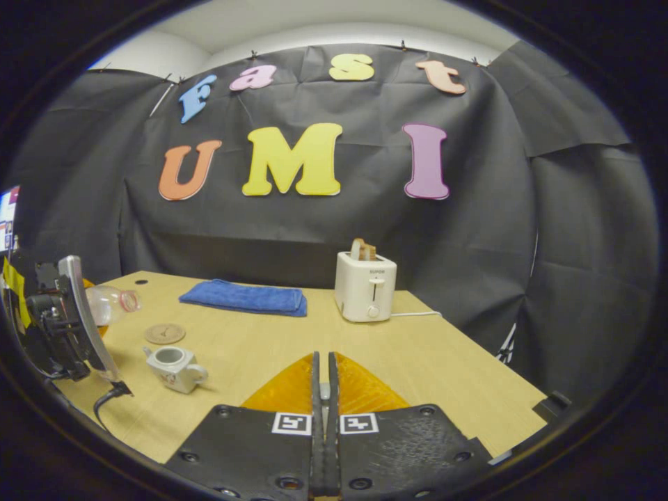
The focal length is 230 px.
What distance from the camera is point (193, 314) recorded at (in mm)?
471

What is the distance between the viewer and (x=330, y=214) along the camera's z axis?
2.461 ft

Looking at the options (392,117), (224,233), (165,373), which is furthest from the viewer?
(224,233)

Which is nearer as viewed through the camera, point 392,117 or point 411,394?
point 411,394

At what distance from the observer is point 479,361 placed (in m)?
0.32

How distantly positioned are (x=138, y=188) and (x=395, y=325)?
1.22 m

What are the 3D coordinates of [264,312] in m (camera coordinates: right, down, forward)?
(-0.176, 0.178, 0.548)

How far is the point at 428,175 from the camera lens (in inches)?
26.39

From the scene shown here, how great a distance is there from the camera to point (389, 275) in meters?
0.53

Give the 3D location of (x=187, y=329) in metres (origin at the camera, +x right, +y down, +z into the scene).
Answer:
(-0.316, 0.187, 0.394)

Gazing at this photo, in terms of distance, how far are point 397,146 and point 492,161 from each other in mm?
352

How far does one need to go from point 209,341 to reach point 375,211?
625mm

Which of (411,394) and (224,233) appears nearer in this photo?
(411,394)

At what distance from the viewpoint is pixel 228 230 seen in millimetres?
789

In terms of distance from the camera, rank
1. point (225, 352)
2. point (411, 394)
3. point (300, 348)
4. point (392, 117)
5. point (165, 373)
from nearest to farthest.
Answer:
point (165, 373), point (411, 394), point (225, 352), point (300, 348), point (392, 117)

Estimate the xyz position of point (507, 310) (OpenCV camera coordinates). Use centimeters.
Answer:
(64.6, 22.7, 63.8)

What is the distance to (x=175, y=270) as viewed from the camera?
82.6cm

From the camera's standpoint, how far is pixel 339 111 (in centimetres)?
70.1

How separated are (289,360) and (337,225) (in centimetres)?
51.7

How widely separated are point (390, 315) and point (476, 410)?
376 millimetres

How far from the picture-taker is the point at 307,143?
72.8cm

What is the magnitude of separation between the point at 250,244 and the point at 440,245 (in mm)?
664

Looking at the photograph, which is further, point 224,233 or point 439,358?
point 224,233
